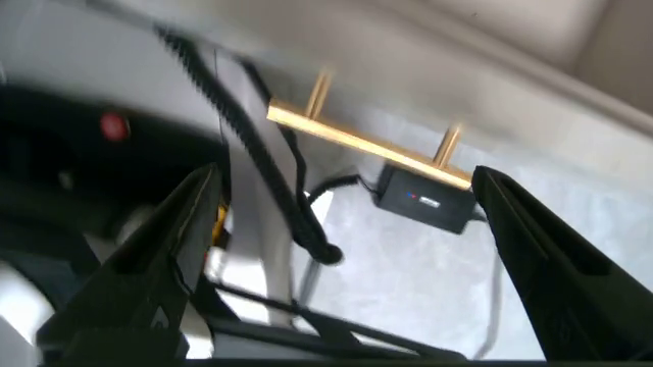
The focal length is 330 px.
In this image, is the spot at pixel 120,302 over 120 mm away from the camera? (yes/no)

No.

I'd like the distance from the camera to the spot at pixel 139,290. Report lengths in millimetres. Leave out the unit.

72

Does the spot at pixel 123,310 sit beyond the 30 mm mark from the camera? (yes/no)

Yes.

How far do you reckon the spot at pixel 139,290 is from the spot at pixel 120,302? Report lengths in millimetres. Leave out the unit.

4

